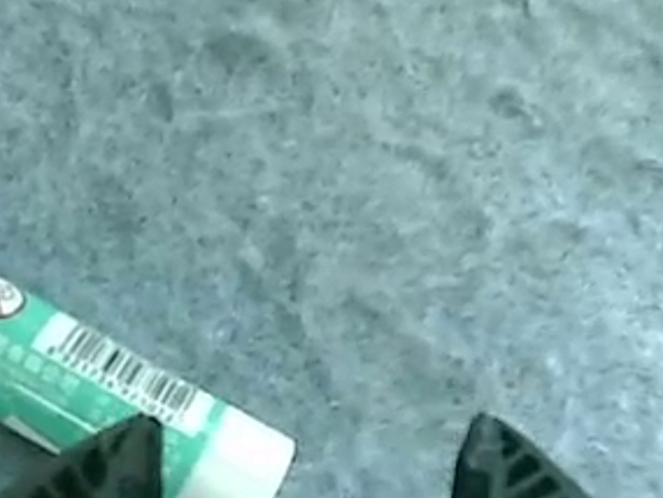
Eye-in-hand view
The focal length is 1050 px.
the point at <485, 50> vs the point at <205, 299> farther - the point at <485, 50>
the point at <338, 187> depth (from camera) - 0.19 m
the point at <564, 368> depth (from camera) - 0.19 m
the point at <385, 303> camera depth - 0.19 m
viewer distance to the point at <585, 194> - 0.20 m
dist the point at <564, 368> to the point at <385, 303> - 0.03 m
